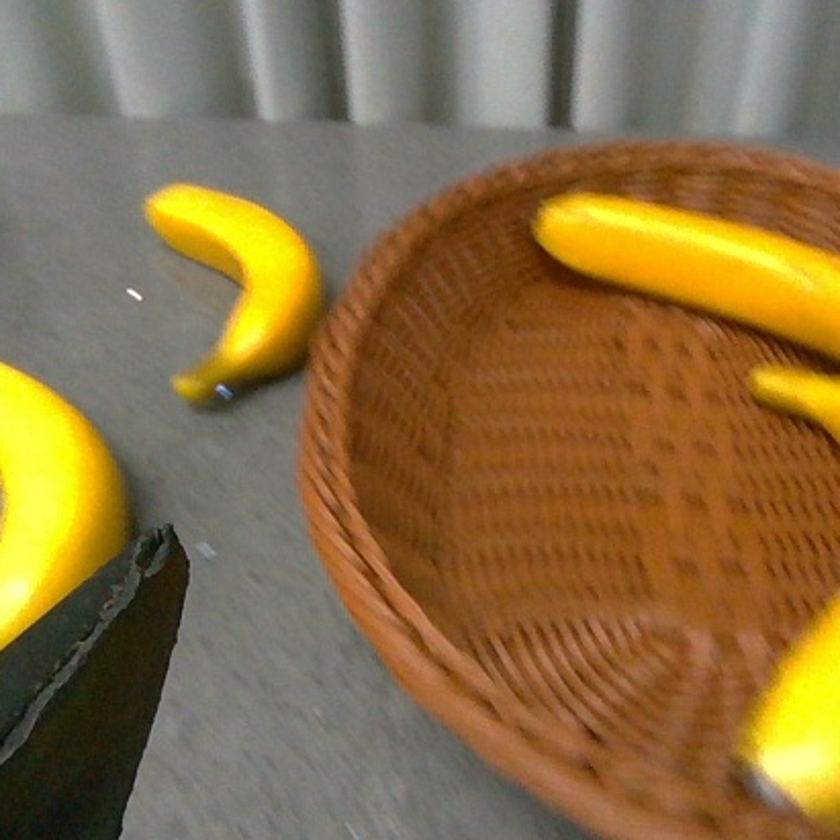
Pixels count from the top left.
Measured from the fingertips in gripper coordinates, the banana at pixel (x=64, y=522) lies 12 cm to the left, 11 cm down and 12 cm forward.
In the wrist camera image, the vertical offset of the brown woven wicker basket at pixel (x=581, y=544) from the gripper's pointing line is 12 cm down.
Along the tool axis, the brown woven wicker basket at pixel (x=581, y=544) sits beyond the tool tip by 13 cm.
